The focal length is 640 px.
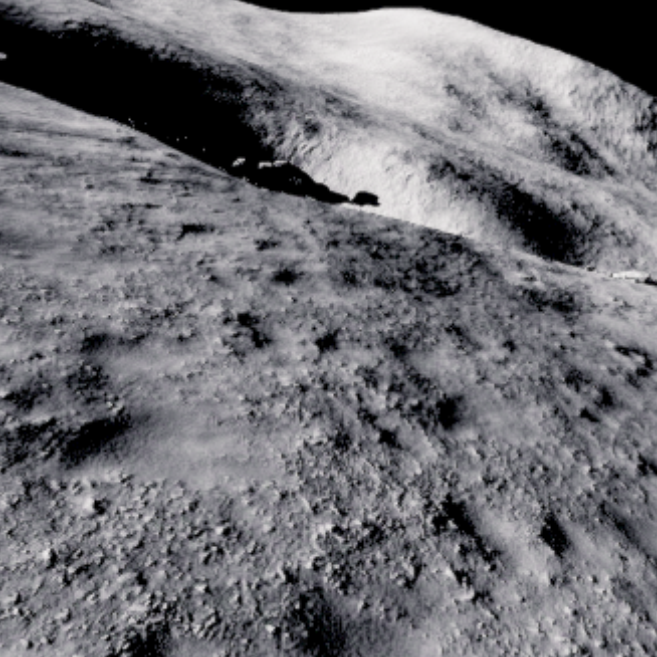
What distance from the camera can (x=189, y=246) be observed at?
10.9m

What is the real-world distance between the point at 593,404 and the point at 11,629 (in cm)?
870

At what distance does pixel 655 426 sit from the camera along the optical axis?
9750 millimetres

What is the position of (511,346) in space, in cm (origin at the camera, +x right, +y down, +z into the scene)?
(335, 34, 1132)

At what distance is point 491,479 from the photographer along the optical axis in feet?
21.6

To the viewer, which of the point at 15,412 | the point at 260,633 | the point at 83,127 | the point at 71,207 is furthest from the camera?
the point at 83,127

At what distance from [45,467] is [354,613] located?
2398 millimetres

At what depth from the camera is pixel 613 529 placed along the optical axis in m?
6.30

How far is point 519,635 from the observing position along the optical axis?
4409 millimetres

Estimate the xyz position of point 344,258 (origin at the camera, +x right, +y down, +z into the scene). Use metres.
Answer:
(0.42, -1.33, 13.26)

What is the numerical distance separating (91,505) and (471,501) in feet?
11.0

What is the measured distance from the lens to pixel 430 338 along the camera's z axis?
10346mm

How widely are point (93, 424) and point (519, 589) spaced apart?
372cm

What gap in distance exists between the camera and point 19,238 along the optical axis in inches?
349

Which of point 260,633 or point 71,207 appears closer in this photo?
point 260,633

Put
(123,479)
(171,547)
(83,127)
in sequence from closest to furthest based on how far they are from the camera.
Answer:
(171,547)
(123,479)
(83,127)

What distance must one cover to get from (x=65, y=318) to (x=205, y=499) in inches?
122

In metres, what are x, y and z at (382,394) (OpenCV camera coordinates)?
(0.70, 0.83, 7.82)

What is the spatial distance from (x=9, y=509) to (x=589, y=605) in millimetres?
4391

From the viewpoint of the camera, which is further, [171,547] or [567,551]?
[567,551]

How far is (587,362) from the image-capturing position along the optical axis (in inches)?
470

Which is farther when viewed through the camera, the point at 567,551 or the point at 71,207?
the point at 71,207

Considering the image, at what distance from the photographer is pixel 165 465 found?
17.3 ft
